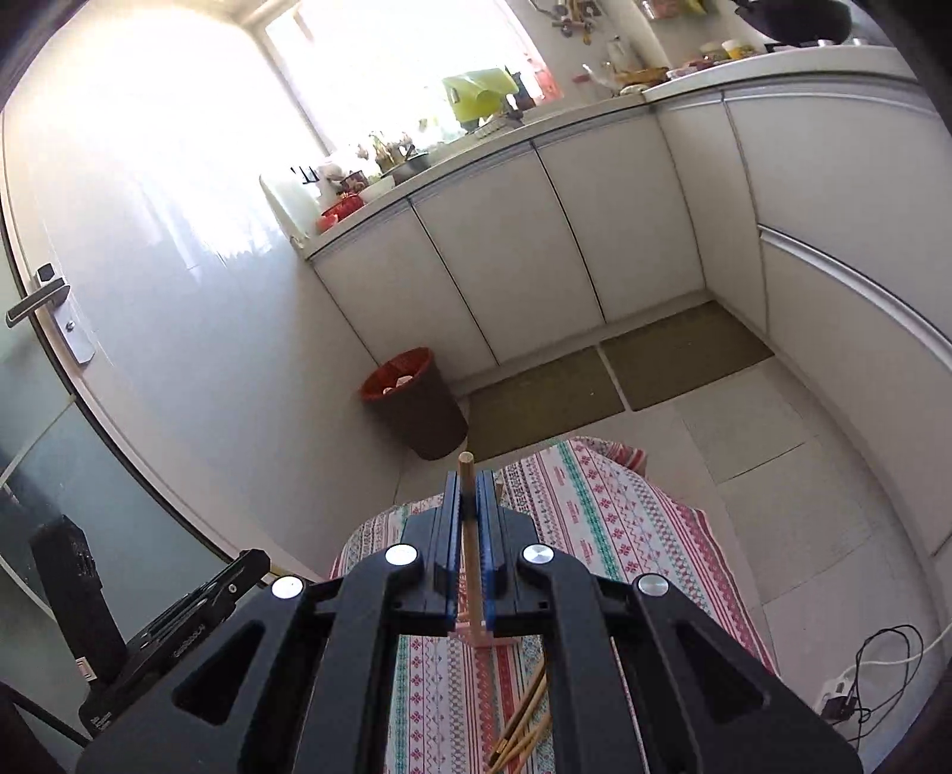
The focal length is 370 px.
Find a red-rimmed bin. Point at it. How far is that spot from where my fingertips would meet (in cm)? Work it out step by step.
Where the fingertips would meet: pixel (472, 494), depth ≈ 12.9 cm
Red-rimmed bin: pixel (421, 412), depth ≈ 109.3 cm
Ahead = object depth - fingertip depth = 109.3 - 12.9 = 96.4 cm
Right of the fingertips ≈ -14.4 cm
Down from the fingertips ≈ 2.0 cm
Total distance = sqrt(ahead^2 + right^2 + down^2) = sqrt(96.4^2 + (-14.4)^2 + 2.0^2) = 97.5 cm
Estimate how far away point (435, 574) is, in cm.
7.3
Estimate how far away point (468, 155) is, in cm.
88.2
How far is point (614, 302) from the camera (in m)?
1.130
